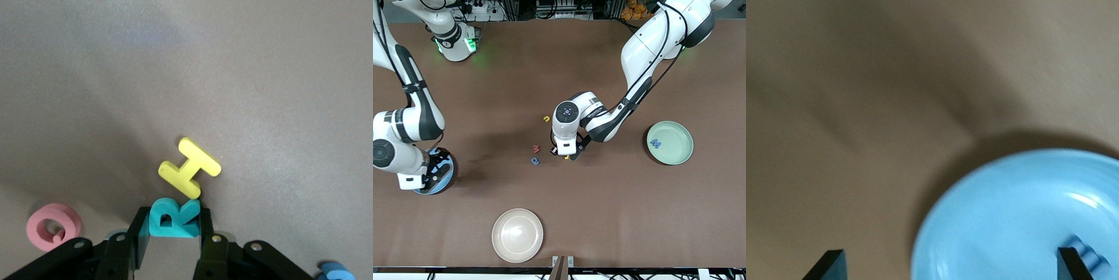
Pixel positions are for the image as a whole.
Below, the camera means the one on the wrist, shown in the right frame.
Query: Does the hand's line of travel pass the blue plate located at (1001, 250) at a distance of 2.4cm or less? (Y/N)
Result: N.
Query: Along the gripper's pointing direction, how far is the fingertip plane from the blue plate located at (1001, 250)? Tell me briefly.
Result: Roughly 9.4cm.
